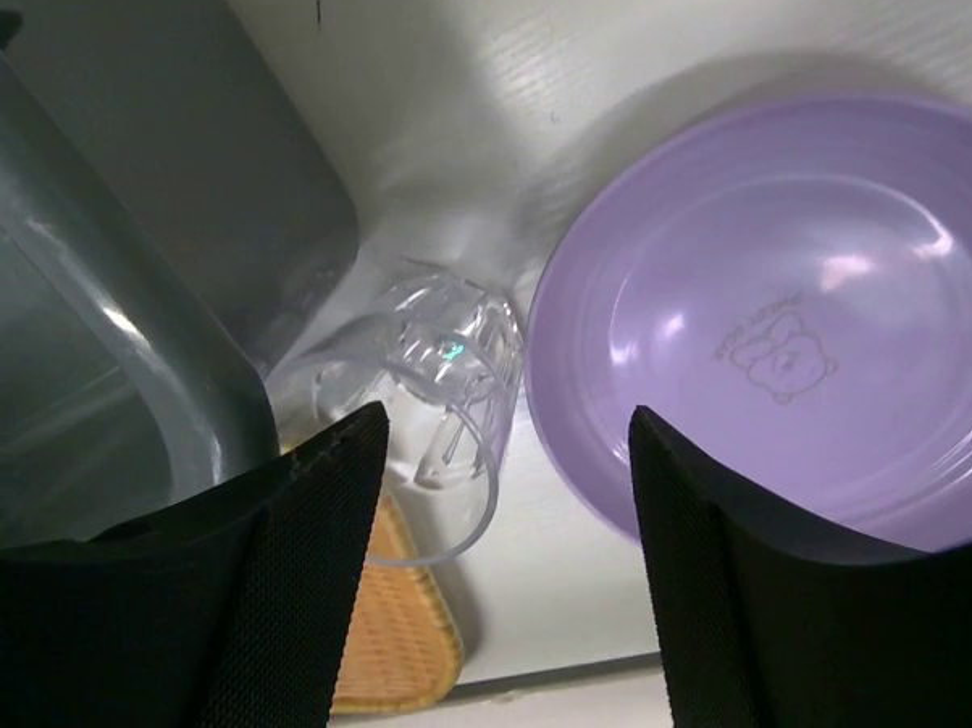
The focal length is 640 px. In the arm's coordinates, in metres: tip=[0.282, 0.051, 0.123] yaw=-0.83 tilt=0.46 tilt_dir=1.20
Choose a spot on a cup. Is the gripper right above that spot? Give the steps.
Cup: pixel (428, 389)
Spot straight below the gripper: (573, 271)
Gap right in the picture ≈ -0.066 m
Gap up in the picture ≈ -0.067 m
Picture right, in the arm's axes = (cos(yaw), sin(yaw)) = (cos(-0.83), sin(-0.83)) = (0.675, -0.738)
Picture up, in the arm's axes = (-sin(yaw), cos(yaw)) = (0.738, 0.675)
Move = gap right × picture right + gap up × picture up = -0.066 × (0.675, -0.738) + (-0.067) × (0.738, 0.675) = (-0.094, 0.003) m
Target = tip + move = (0.282, 0.051) + (-0.094, 0.003) = (0.188, 0.054) m
Distance to move = √((-0.094)² + 0.003²) = 0.094 m
Lined up (within 0.02 m)? 0.094 ≥ 0.02, so no
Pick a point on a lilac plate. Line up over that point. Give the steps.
Lilac plate: pixel (791, 325)
Spot straight below the gripper: (573, 271)
Gap right in the picture ≈ 0.083 m
Gap up in the picture ≈ -0.019 m
Picture right, in the arm's axes = (cos(yaw), sin(yaw)) = (cos(-0.83), sin(-0.83)) = (0.675, -0.738)
Picture up, in the arm's axes = (-sin(yaw), cos(yaw)) = (0.738, 0.675)
Move = gap right × picture right + gap up × picture up = 0.083 × (0.675, -0.738) + (-0.019) × (0.738, 0.675) = (0.042, -0.074) m
Target = tip + move = (0.282, 0.051) + (0.042, -0.074) = (0.324, -0.023) m
Distance to move = √(0.042² + (-0.074)²) = 0.085 m
Lined up before the move (within 0.02 m)? 0.085 ≥ 0.02, so no
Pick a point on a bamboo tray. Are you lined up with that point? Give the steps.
Bamboo tray: pixel (398, 648)
Spot straight below the gripper: (573, 271)
Gap right in the picture ≈ -0.090 m
Gap up in the picture ≈ -0.229 m
Picture right, in the arm's axes = (cos(yaw), sin(yaw)) = (cos(-0.83), sin(-0.83)) = (0.675, -0.738)
Picture up, in the arm's axes = (-sin(yaw), cos(yaw)) = (0.738, 0.675)
Move = gap right × picture right + gap up × picture up = -0.090 × (0.675, -0.738) + (-0.229) × (0.738, 0.675) = (-0.230, -0.088) m
Target = tip + move = (0.282, 0.051) + (-0.230, -0.088) = (0.052, -0.037) m
Distance to move = √((-0.230)² + (-0.088)²) = 0.246 m
Lined up (within 0.02 m)? 0.246 ≥ 0.02, so no
